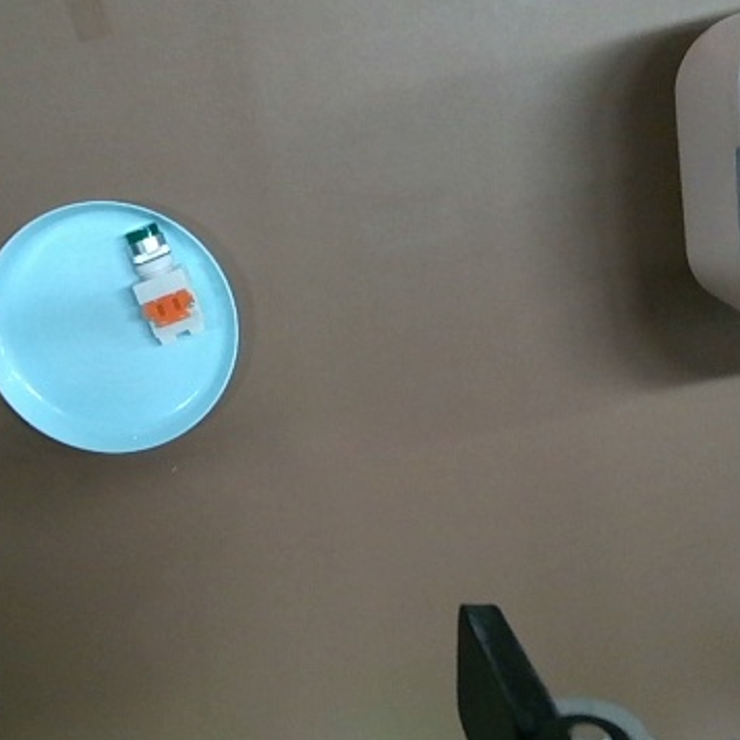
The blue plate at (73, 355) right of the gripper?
No.
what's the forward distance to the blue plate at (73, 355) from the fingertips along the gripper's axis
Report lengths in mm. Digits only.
422
